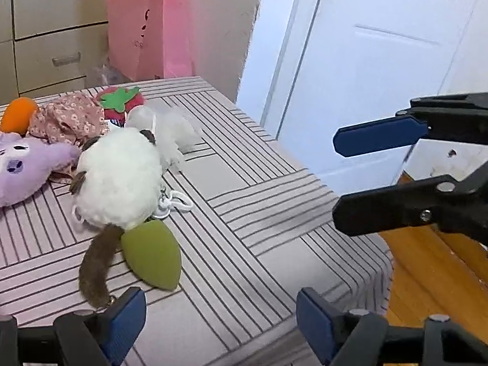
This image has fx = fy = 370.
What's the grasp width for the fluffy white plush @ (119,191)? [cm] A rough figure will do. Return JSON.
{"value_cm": 6}

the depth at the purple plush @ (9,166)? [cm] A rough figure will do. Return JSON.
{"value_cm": 28}

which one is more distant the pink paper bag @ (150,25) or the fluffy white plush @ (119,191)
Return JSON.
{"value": "pink paper bag"}

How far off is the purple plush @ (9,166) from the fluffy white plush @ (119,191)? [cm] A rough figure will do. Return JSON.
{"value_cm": 11}

